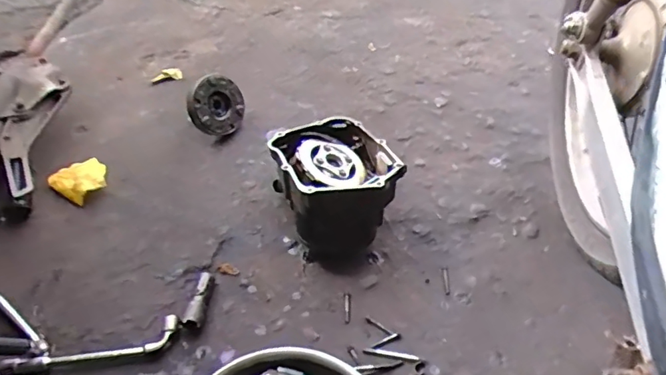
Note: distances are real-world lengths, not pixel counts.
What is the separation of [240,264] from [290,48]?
0.53 m

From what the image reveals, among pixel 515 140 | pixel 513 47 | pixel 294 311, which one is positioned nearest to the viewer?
pixel 294 311

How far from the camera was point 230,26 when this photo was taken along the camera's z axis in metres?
1.15

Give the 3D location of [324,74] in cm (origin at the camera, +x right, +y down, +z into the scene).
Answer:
(-1.7, -23.5, 106.0)

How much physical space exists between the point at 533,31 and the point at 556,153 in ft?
1.40

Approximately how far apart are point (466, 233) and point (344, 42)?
0.52 m

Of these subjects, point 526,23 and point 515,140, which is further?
point 526,23

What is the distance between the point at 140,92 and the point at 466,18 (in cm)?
73.9

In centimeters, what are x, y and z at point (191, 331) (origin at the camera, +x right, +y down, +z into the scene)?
(-20.0, 20.4, 72.4)

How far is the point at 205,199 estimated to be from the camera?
853 millimetres

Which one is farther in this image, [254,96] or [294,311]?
[254,96]

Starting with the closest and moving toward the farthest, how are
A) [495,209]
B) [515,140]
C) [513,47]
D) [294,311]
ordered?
[294,311]
[495,209]
[515,140]
[513,47]

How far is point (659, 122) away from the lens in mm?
317

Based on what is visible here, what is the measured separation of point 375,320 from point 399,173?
0.21m

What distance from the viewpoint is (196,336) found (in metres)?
0.72

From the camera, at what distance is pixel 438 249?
808mm

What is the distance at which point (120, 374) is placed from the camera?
2.259 feet

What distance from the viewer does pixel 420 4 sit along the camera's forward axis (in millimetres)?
1208

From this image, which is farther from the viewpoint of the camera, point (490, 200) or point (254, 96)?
point (254, 96)

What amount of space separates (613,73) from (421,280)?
380 mm

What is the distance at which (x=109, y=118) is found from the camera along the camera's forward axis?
98.6 centimetres

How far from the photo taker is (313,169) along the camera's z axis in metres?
0.76

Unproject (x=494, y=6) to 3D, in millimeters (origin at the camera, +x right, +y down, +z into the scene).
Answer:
(389, -435, 1228)
